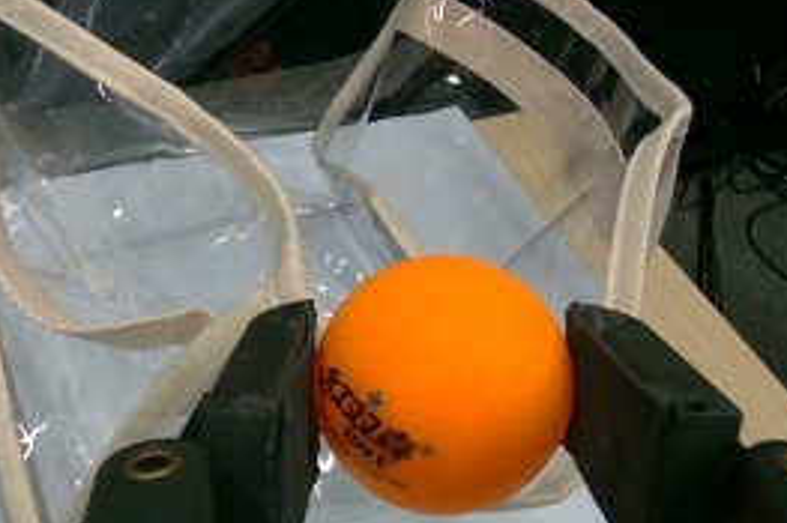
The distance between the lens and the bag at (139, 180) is 15.9 inches.
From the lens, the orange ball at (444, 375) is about 2.9 inches away.
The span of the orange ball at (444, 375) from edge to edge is 1.3 inches.
